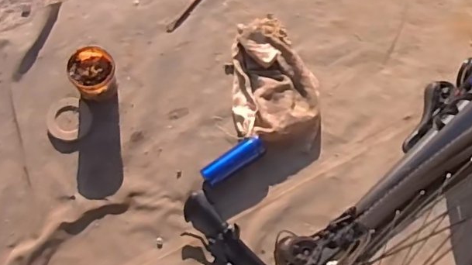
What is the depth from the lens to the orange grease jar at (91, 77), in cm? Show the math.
Opposite edges: (91, 45), (91, 101)
True span parallel to the image plane: about 15.4 cm
Span in the image = 101 - 45 = 56 px
Focal length: about 480 px
Distance from the camera = focal length * true span / span in the image = 480 * 15.4 / 56 = 132.0 cm
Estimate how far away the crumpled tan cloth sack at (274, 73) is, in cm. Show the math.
Opposite edges: (269, 16), (269, 146)
True span parallel to the image plane: about 36.5 cm
Span in the image = 146 - 16 = 130 px
Distance from the camera = focal length * true span / span in the image = 480 * 36.5 / 130 = 134.8 cm
